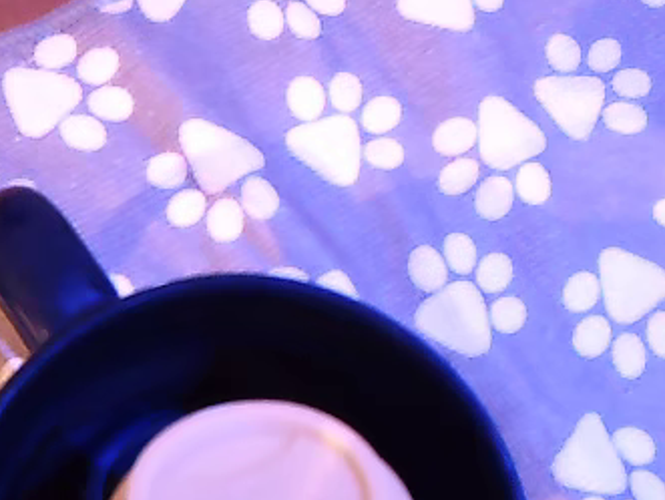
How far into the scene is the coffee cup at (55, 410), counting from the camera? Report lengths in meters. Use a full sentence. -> The camera is separated from the coffee cup at (55, 410) by 0.128 m.
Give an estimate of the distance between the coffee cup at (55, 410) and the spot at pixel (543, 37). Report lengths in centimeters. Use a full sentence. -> The vector from the coffee cup at (55, 410) to the spot at pixel (543, 37) has a length of 19.3 cm.
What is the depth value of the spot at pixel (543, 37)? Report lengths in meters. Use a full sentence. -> In this image, the depth of the spot at pixel (543, 37) is roughly 0.272 m.
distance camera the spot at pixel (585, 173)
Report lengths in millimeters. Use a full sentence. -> Relative to the camera, the spot at pixel (585, 173) sits at a depth of 260 mm.
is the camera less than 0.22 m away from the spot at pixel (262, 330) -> yes
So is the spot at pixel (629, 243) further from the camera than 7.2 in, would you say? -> yes
